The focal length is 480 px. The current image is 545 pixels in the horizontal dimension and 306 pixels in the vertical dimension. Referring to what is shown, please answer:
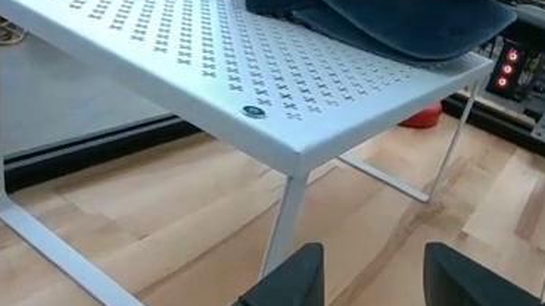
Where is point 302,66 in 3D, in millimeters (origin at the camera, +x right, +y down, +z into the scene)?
(17, -45, 255)

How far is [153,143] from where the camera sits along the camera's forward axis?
463 millimetres

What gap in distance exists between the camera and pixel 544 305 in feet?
0.224

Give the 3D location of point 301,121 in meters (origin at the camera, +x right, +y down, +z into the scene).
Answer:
(0.012, -0.013, 0.192)

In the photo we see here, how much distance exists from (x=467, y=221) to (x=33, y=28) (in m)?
0.387

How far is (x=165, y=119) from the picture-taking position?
48.3cm

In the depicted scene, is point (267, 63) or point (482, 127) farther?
point (482, 127)

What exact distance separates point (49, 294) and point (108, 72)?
0.484 feet

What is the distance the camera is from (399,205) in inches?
17.79

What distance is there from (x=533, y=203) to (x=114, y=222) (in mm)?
436

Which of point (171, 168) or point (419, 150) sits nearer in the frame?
point (171, 168)

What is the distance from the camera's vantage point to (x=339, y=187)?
461 mm

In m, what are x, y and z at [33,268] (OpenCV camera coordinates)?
(-0.143, 0.070, 0.303)

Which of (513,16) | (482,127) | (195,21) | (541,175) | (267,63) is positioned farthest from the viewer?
(482,127)

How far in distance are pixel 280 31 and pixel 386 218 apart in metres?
0.207

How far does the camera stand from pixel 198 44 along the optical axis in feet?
0.815

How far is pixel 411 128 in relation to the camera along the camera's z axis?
2.081 ft

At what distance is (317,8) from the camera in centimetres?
33.3

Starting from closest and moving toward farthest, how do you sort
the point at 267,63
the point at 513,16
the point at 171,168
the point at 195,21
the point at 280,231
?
1. the point at 280,231
2. the point at 267,63
3. the point at 195,21
4. the point at 513,16
5. the point at 171,168

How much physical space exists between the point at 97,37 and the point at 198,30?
59mm

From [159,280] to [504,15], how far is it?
29.6 centimetres

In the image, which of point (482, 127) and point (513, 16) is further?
point (482, 127)

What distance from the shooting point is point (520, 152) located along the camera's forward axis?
0.632 meters
